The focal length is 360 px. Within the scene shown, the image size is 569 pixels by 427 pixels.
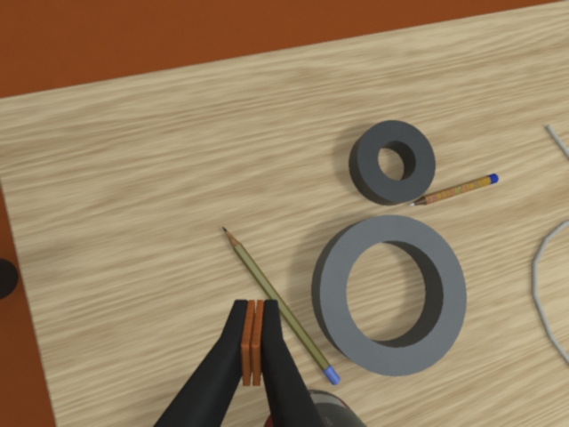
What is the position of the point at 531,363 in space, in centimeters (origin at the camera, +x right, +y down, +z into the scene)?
(20.5, 12.5, 29.8)

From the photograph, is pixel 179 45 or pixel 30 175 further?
pixel 179 45

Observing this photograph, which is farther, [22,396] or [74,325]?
[22,396]

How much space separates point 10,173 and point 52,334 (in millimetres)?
114

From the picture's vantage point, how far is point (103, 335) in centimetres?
24.2

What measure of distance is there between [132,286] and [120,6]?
35.95 inches

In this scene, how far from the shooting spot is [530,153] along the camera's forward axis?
327mm

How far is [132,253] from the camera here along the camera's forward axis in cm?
25.3

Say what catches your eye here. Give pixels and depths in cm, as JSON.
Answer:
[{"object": "pencil", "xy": [284, 310], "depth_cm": 25.9}]

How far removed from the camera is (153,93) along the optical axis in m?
0.271

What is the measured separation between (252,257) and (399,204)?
12.9 cm

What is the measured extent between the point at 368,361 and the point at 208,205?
16.0 cm

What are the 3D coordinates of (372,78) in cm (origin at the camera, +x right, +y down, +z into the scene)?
(7.5, -11.6, 30.8)

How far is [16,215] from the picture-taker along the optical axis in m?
0.242

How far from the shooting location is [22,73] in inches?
32.74

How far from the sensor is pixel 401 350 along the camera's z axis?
0.833ft

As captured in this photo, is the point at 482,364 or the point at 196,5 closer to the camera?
the point at 482,364

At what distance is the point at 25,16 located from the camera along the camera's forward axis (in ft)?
2.790
